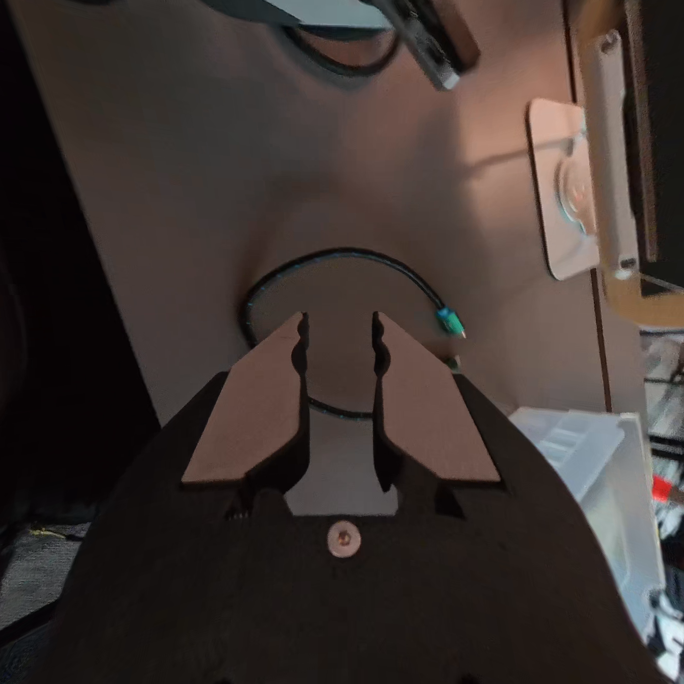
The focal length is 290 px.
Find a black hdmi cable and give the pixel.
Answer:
(333, 255)

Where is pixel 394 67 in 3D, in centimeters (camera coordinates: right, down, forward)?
(4.6, -23.9, 25.0)

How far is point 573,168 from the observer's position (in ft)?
1.269

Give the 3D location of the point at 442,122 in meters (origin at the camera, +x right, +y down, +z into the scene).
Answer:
(0.099, -0.214, 0.280)

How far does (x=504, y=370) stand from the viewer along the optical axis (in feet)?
1.100

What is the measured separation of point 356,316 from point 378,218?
0.087 m

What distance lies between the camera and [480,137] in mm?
308

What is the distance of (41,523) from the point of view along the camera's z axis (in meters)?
0.253

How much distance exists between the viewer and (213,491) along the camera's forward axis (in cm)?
6.1

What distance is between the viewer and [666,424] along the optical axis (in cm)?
301.8

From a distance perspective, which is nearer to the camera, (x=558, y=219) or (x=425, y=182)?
(x=425, y=182)

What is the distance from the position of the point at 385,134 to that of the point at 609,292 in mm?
283

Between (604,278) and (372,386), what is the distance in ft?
0.922

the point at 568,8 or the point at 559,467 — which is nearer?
the point at 559,467

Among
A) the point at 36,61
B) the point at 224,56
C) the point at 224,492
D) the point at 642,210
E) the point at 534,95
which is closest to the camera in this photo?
the point at 224,492

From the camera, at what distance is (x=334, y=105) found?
0.221 meters

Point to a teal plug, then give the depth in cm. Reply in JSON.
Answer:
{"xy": [449, 322], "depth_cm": 27.4}

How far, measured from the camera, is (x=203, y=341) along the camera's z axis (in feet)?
0.587

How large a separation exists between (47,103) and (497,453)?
24.5 centimetres
